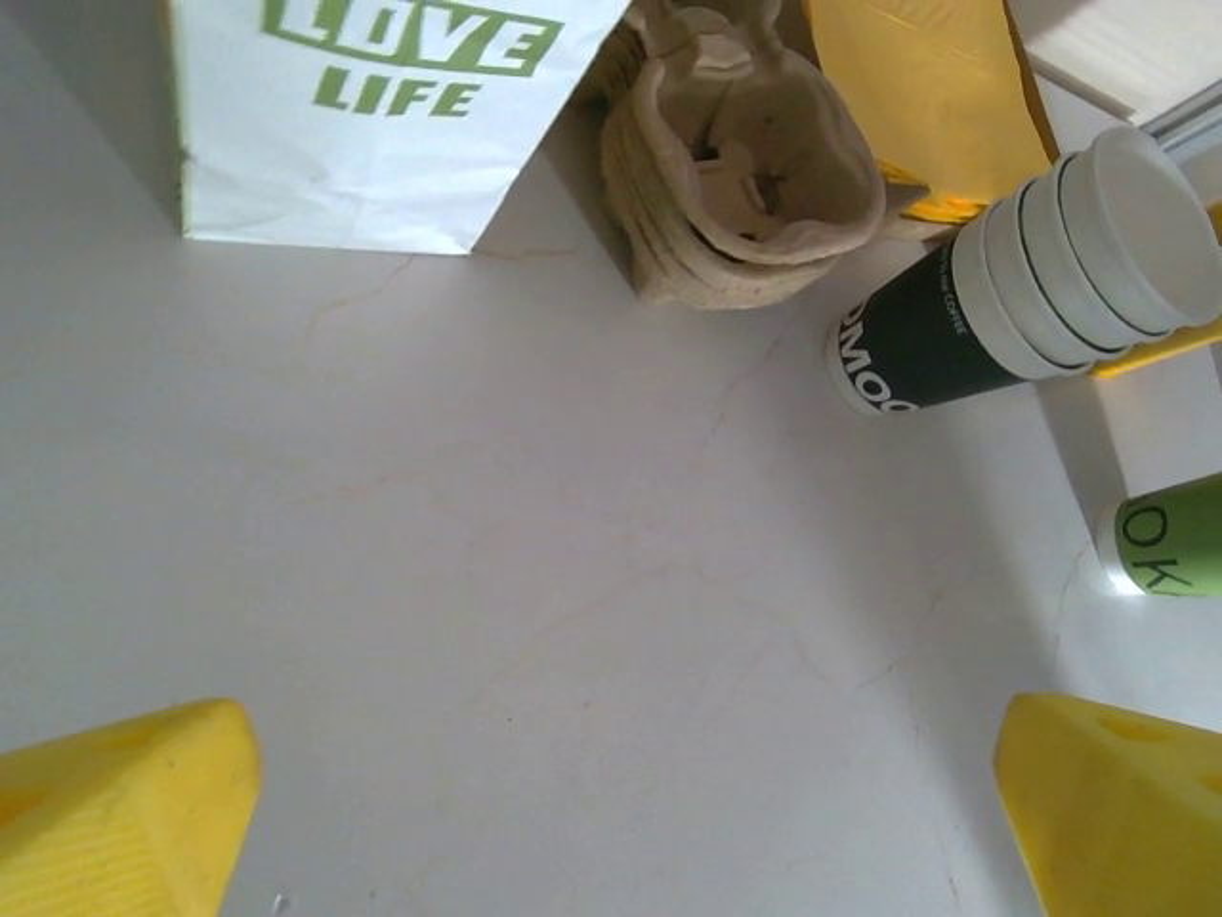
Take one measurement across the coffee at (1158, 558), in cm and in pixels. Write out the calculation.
Physical span ≈ 6.7 cm
Edge pixels: (1158, 491), (1158, 595)
Apparent span = 595 − 491 = 104 px
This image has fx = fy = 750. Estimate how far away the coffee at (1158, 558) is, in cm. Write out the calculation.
Distance from the camera = focal length × physical span ÷ apparent span = 750 × 6.7 ÷ 104 = 48.3 cm
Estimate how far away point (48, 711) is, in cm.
21.9
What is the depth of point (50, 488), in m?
0.233
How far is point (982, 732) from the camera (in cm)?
40.4
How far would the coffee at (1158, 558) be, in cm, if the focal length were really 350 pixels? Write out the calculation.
Distance from the camera = focal length × physical span ÷ apparent span = 350 × 6.7 ÷ 104 = 22.5 cm
